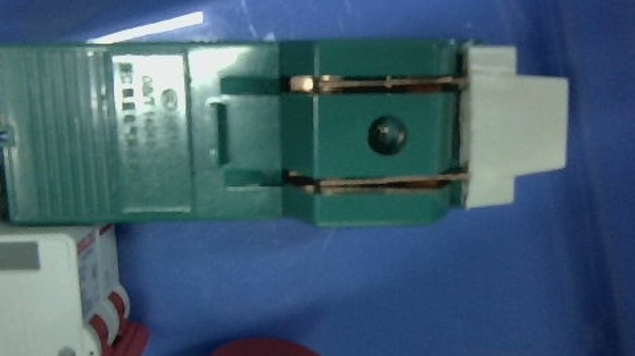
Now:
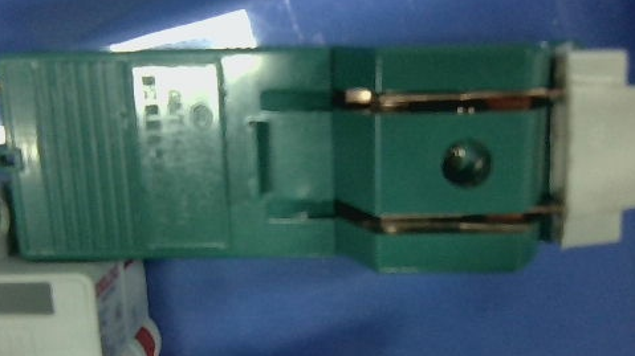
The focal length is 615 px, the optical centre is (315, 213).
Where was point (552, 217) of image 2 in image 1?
[461, 184]
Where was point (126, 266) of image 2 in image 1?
[101, 234]
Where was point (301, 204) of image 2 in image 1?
[254, 174]
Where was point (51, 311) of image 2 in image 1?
[37, 267]
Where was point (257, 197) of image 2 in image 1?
[217, 168]
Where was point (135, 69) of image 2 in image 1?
[115, 58]
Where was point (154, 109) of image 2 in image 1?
[130, 92]
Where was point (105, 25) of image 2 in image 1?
[86, 22]
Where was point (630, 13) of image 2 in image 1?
[530, 20]
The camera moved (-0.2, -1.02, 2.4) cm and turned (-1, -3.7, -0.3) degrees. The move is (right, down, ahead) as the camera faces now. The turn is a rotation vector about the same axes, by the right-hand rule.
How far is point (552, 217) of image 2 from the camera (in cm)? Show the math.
In image 1: (461, 184)
Lens distortion: small
Corrected for the turn = (461, 184) rotated by (1, 3.7, 0.3) degrees = (504, 174)
Disparity in x = 504 - 552 = -48 px
Pixels from centre = 504 - 315 = 189 px
Depth = (focal length × move right - pixels from centre × move ahead) / disparity = (615 × (-0.2) - 189 × 2.4) / (-48) = (-123 - 453.6) / (-48) = -576.6 / (-48) = 12.0 cm
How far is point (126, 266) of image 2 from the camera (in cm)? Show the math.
In image 1: (101, 234)
Lens distortion: small
Corrected for the turn = (101, 234) rotated by (1, 3.7, 0.3) degrees = (145, 222)
Disparity in y = 222 - 266 = -44 px
Pixels from centre = 222 - 213 = 9 px
Depth = (focal length × move down - pixels from centre × move ahead) / disparity = (615 × (-1.02) - 9 × 2.4) / (-44) = (-627.3 - 21.6) / (-44) = -648.9 / (-44) = 14.7 cm
